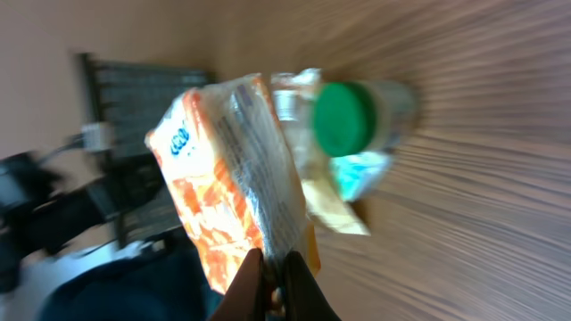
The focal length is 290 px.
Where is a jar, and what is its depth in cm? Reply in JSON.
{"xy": [366, 110], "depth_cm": 22.7}
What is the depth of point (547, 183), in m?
0.199
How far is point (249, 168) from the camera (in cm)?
8.9
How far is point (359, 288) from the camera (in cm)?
38.3
